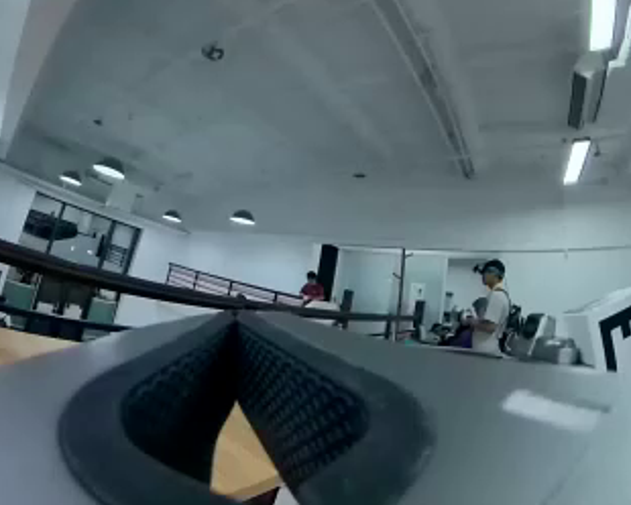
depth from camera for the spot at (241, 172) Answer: roughly 6.35 metres
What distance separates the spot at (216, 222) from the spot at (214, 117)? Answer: roughly 3.23 metres
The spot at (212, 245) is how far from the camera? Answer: roughly 7.05 metres
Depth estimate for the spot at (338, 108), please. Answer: roughly 3.95 metres
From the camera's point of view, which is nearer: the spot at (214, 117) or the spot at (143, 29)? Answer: the spot at (143, 29)
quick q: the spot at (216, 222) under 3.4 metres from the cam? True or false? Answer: false
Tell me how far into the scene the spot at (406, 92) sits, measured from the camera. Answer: roughly 3.46 metres
